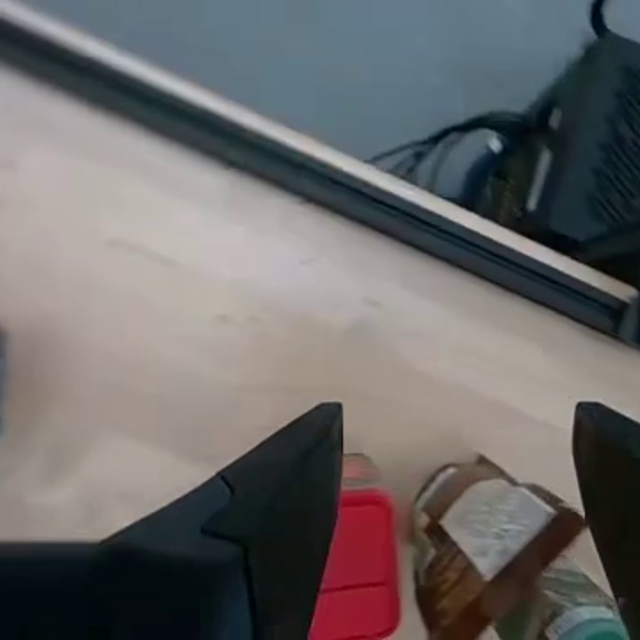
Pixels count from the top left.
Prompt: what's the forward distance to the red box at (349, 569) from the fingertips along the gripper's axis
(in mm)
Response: About 97 mm.

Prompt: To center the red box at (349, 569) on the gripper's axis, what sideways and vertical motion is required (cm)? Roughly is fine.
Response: Left 3 cm, down 13 cm.

